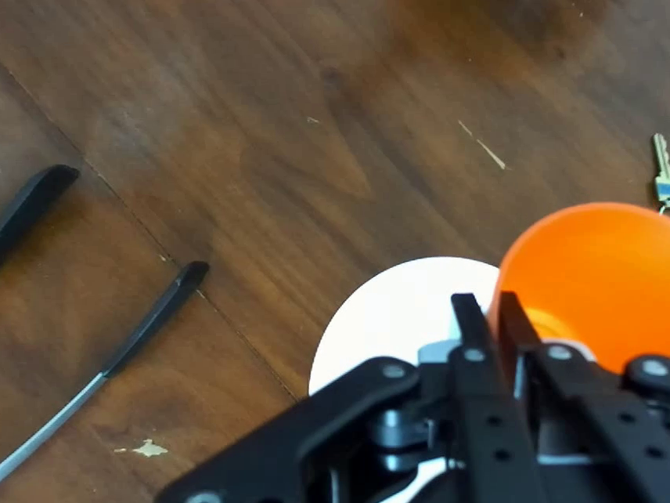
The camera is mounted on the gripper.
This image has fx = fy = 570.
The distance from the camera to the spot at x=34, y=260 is twelve inches.
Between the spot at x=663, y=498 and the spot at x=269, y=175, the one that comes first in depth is the spot at x=663, y=498.
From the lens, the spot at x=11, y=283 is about twelve inches away.
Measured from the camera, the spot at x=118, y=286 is twelve inches away.
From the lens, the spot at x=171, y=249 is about twelve inches away.
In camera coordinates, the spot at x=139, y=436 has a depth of eleven inches.
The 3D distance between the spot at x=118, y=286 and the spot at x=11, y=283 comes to two inches.
